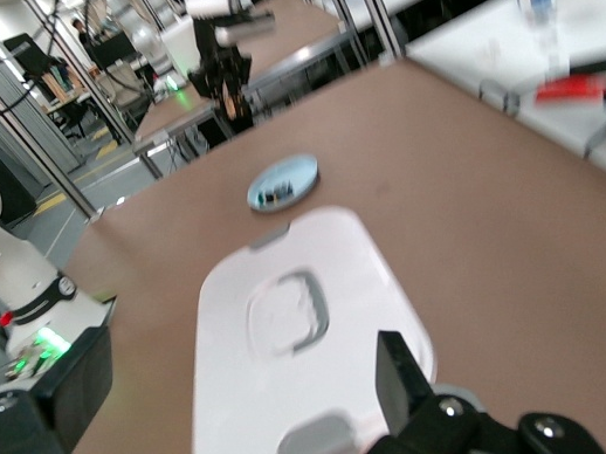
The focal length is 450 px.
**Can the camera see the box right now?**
Yes

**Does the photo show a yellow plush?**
No

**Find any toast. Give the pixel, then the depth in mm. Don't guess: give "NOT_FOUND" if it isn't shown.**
NOT_FOUND

